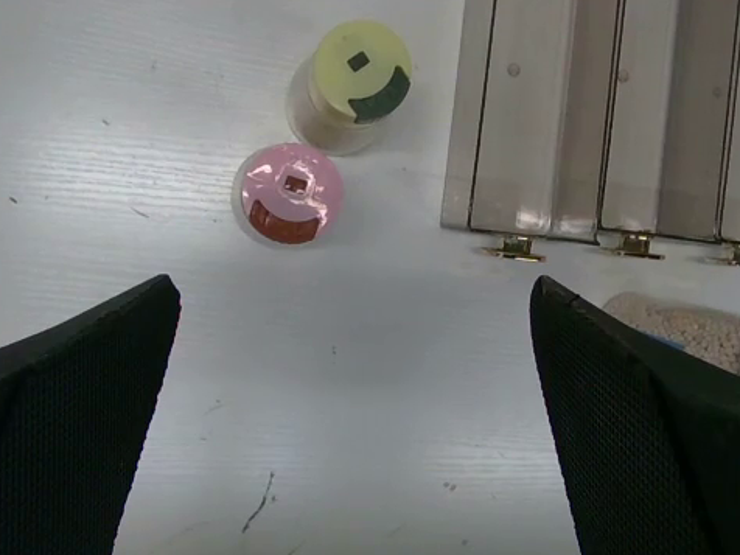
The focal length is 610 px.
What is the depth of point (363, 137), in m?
0.384
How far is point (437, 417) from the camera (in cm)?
40.2
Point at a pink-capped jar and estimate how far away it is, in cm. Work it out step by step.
Pixel: (286, 187)
Edges: (288, 143), (288, 244)
Size in the image = 244 − 143 = 101 px
Real size ≈ 4.6 cm
Depth = focal length × real size ÷ size in the image = 610 × 4.6 ÷ 101 = 27.8 cm
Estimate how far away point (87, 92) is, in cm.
36.0
